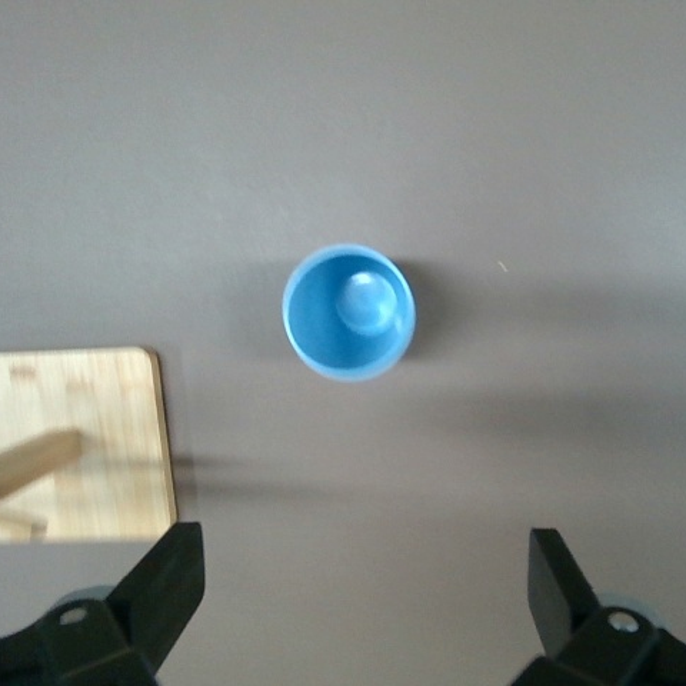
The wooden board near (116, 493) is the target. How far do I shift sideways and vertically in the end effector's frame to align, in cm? Left by 22.6 centimeters / down by 8.2 centimeters.
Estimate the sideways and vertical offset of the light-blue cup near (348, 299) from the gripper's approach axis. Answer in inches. Left by 1.3 inches / up by 3.0 inches.
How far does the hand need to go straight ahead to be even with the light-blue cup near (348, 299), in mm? 273 millimeters.
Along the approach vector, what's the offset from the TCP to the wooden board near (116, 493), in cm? 28.4 centimeters.
